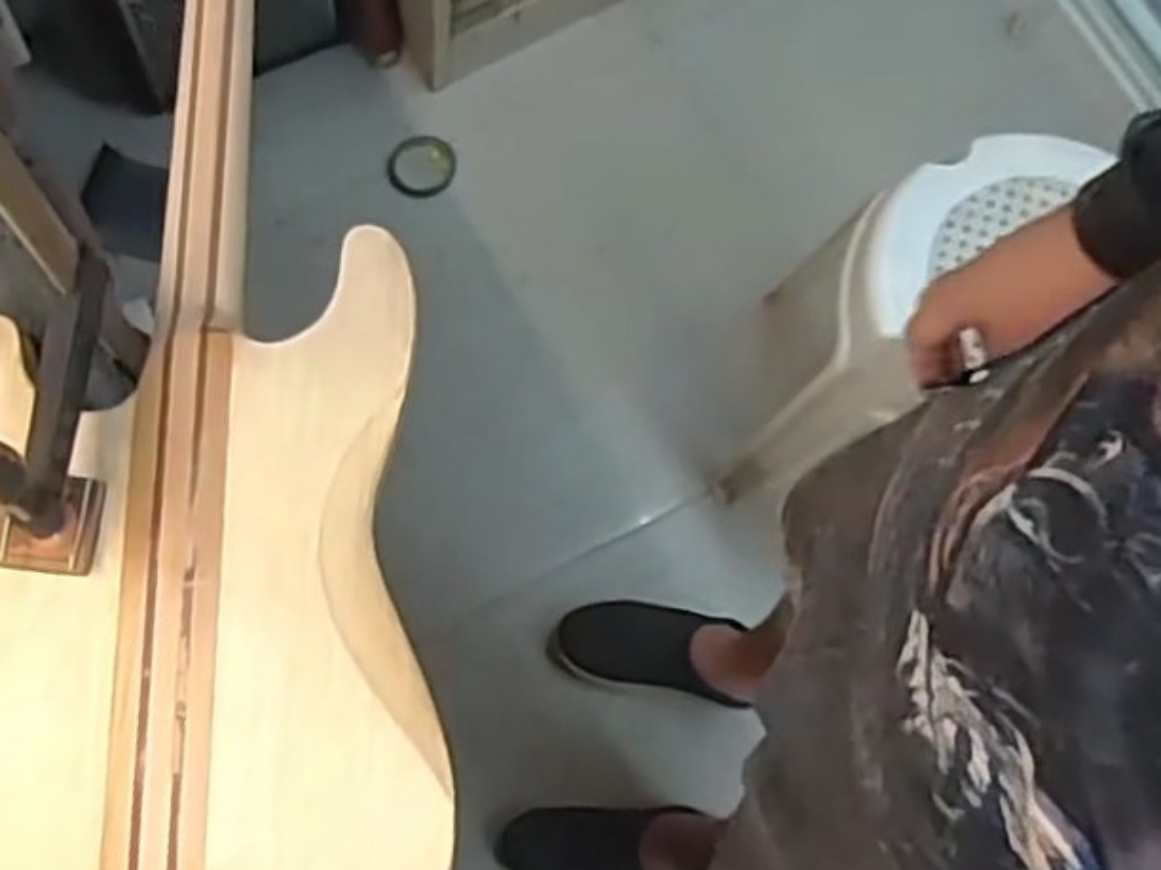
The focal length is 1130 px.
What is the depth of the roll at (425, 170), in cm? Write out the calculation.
Edges: (384, 167), (457, 167)
Physical size ≈ 10.2 cm
Apparent size = 457 − 384 = 73 px
Distance from the camera = focal length × physical size ÷ apparent size = 1130 × 10.2 ÷ 73 = 157.9 cm
